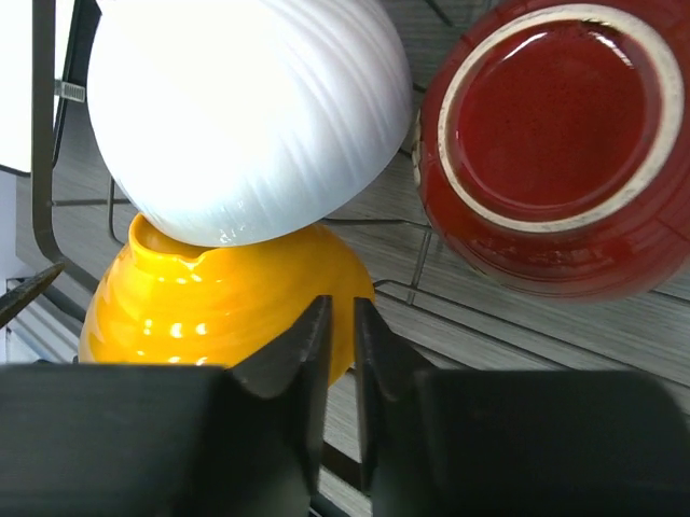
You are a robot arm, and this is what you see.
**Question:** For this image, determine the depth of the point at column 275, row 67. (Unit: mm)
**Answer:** 113 mm

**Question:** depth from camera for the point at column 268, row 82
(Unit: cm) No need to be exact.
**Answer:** 11 cm

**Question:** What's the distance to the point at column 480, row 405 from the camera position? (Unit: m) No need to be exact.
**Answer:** 0.03 m

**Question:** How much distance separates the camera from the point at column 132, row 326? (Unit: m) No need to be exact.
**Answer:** 0.14 m

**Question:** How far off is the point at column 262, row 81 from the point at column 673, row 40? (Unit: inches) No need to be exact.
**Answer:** 4 in

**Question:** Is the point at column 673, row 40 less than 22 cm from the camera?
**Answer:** Yes

